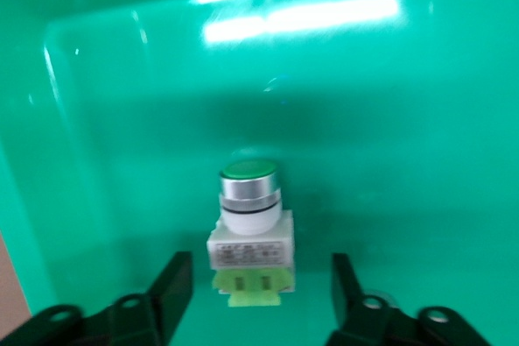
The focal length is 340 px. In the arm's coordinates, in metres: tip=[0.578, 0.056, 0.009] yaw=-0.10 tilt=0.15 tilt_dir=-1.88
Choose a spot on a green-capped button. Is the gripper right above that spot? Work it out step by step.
Green-capped button: pixel (252, 237)
Where the gripper would land: (261, 267)
Gap right in the picture ≈ -0.002 m
Gap up in the picture ≈ 0.022 m
Picture right, in the arm's axes = (cos(yaw), sin(yaw)) = (cos(-0.10), sin(-0.10)) = (0.995, -0.100)
Picture up, in the arm's axes = (-sin(yaw), cos(yaw)) = (0.100, 0.995)
Move = gap right × picture right + gap up × picture up = -0.002 × (0.995, -0.100) + 0.022 × (0.100, 0.995) = (0.000, 0.022) m
Target = tip + move = (0.578, 0.056) + (0.000, 0.022) = (0.578, 0.078) m
Distance to move = √(0.000² + 0.022²) = 0.022 m
Lined up (within 0.02 m)? 0.022 ≥ 0.02, so no
